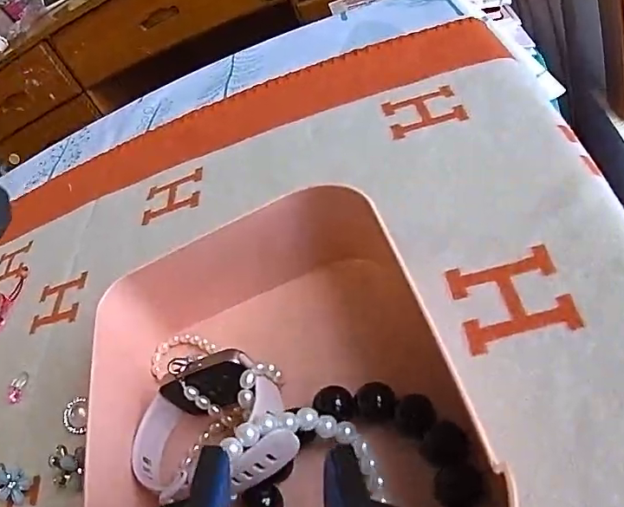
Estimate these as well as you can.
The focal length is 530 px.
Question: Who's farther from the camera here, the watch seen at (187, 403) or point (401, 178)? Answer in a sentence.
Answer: In terms of distance to the camera, between the watch seen at (187, 403) and point (401, 178) the larger belongs to point (401, 178).

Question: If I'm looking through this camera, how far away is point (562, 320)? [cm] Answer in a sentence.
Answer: Point (562, 320) lies at roughly 18.5 cm from the camera.

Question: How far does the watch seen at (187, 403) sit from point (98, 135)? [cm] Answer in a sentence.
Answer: The 3D distance between point (98, 135) and the watch seen at (187, 403) comes to 39.3 cm.

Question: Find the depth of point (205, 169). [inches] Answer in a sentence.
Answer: Seen from the camera, point (205, 169) lies at a depth of 14.2 in.

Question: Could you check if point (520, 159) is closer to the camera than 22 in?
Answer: Yes

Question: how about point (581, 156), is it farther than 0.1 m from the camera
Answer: Yes

